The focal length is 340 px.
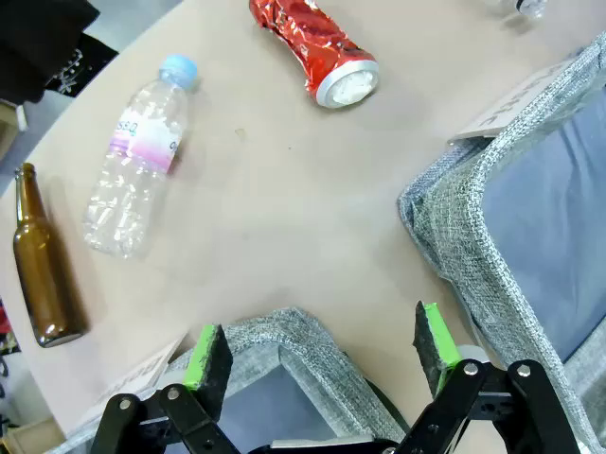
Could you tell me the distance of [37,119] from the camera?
1510 mm

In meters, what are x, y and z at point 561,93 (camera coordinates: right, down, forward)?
(0.124, -0.067, 0.122)

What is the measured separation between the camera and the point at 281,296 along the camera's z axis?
0.844 feet

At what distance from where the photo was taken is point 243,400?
0.820 ft

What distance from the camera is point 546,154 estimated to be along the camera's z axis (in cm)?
22.2

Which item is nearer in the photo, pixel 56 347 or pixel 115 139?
pixel 115 139

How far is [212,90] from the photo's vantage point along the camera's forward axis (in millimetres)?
285

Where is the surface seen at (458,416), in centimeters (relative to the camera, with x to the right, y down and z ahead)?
(3.9, 4.7, 7.2)

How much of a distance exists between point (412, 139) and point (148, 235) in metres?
0.236

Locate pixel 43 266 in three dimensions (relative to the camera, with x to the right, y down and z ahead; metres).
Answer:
(-0.246, 0.032, 0.258)

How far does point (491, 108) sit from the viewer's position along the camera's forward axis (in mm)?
235

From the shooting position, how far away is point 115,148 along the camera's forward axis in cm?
25.0

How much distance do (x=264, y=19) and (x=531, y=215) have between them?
262 millimetres

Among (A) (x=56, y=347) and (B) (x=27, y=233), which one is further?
(A) (x=56, y=347)

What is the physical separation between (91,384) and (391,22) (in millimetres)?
456

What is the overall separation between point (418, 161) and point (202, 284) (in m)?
0.196

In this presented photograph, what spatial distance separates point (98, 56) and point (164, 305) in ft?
3.417

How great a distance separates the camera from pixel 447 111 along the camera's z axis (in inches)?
9.73

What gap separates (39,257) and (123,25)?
75.75 inches

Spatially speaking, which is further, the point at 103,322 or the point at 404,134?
the point at 103,322

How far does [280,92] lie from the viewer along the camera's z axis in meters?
0.273
